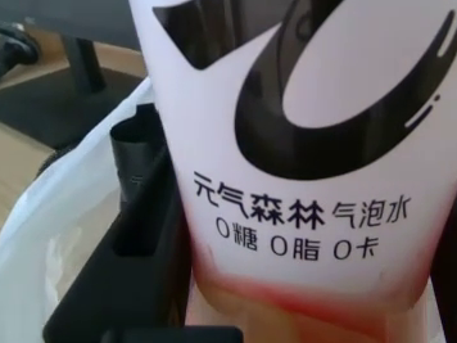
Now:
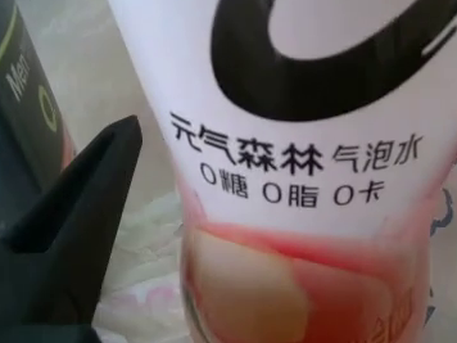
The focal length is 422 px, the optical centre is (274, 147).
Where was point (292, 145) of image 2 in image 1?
moved
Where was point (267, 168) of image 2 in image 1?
moved
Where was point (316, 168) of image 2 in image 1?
moved
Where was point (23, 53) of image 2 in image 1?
hidden
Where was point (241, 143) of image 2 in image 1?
moved
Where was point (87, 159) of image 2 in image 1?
on the gripper
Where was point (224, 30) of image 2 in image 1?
on the gripper
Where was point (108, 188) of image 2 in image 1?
on the gripper
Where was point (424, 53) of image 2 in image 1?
on the gripper
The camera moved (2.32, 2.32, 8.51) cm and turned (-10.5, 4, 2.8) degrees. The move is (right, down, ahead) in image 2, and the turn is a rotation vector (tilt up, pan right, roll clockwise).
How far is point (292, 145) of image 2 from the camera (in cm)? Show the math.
Same point in image 1: it moved, so can't triangulate
Estimated depth ≈ 6.0 cm
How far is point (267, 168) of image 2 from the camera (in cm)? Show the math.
Same point in image 1: it moved, so can't triangulate
Estimated depth ≈ 6.3 cm
